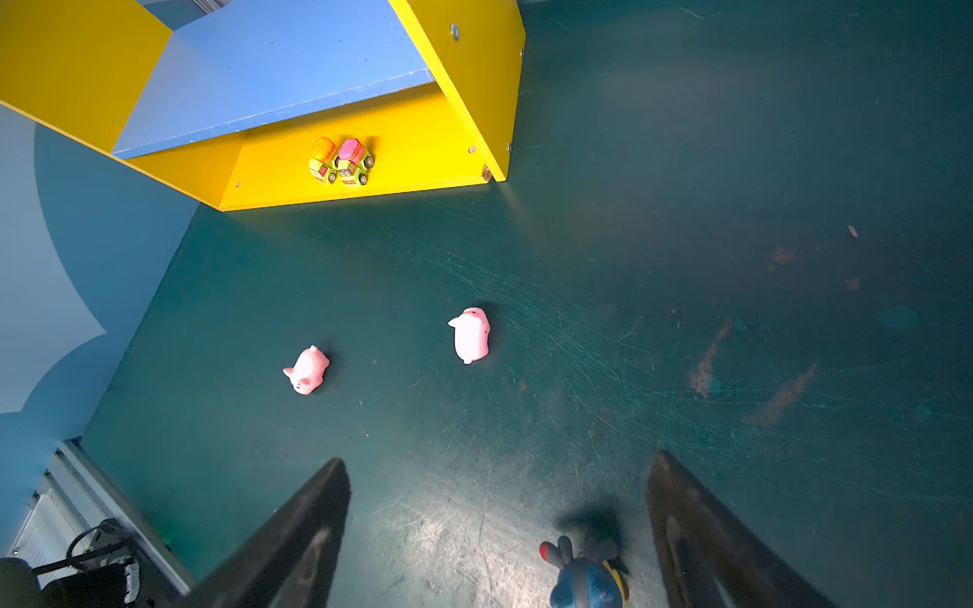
Q: To get the pink pig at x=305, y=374 more centred, should the arm rotate the camera a bit right?
A: no
Q: Which of the blue-hooded yellow figurine or the pink pig could be slid right, as the camera sees it, without getting any closer to the other?
A: the blue-hooded yellow figurine
Q: If the gripper moved left, as seen from its wrist camera, would that carry it toward the blue-hooded yellow figurine?
A: no
